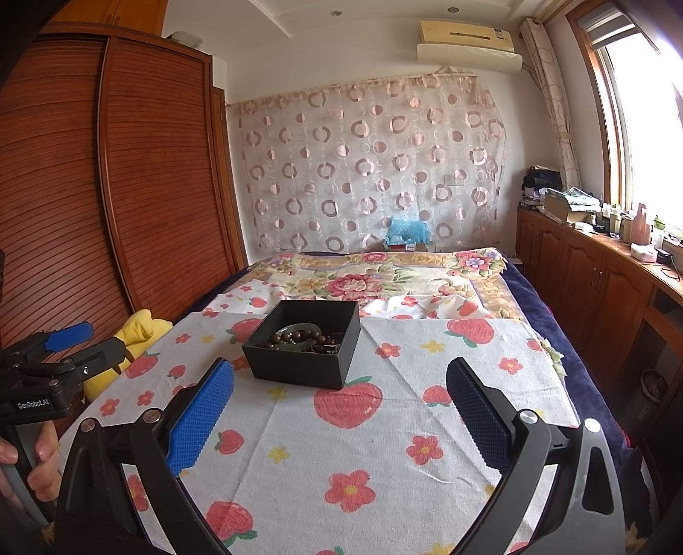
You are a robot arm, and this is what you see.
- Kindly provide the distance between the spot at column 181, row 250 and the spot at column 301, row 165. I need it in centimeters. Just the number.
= 136
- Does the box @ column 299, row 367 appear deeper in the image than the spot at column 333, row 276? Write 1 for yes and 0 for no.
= 0
